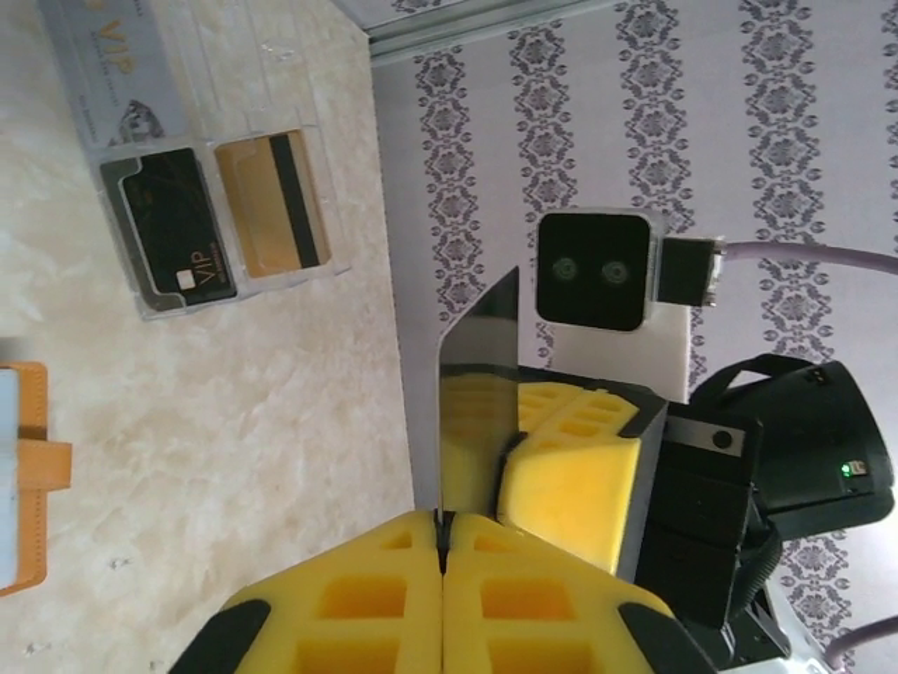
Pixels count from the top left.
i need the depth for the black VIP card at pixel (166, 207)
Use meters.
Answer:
0.324 meters
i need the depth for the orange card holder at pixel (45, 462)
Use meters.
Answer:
0.251 meters
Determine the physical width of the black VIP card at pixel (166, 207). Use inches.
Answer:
2.2 inches
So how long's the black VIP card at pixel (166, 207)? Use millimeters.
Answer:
89 millimeters
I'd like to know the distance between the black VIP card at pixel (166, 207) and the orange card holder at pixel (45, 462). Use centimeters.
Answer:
15.5 centimeters
